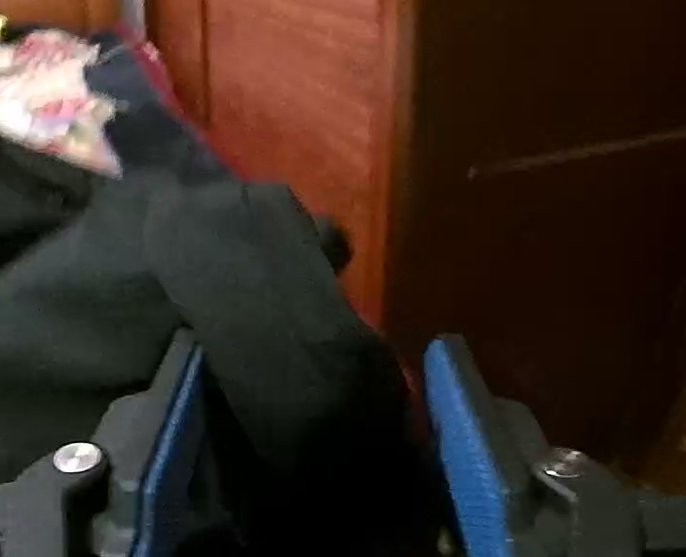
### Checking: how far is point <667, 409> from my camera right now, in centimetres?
96.1 centimetres

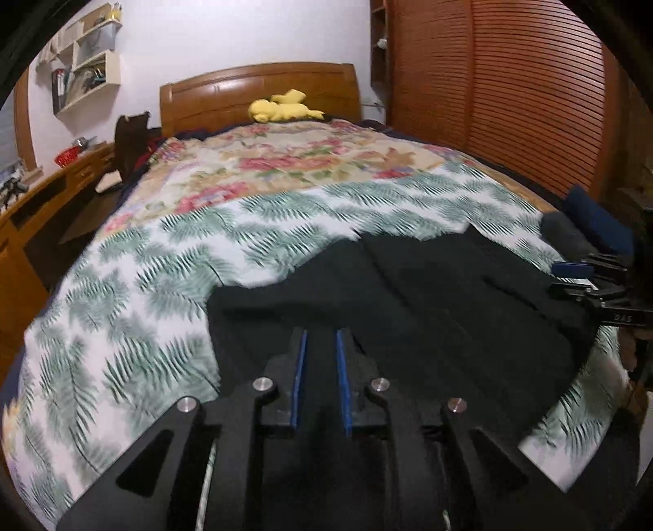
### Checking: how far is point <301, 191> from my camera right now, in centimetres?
61.0 centimetres

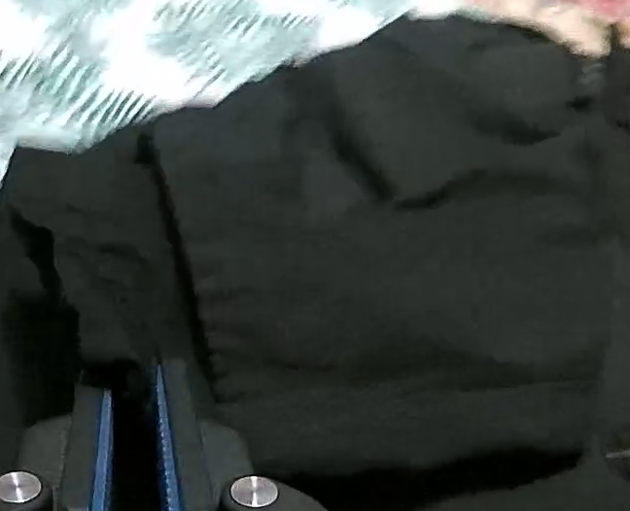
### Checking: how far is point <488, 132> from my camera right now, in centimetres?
34.9 centimetres

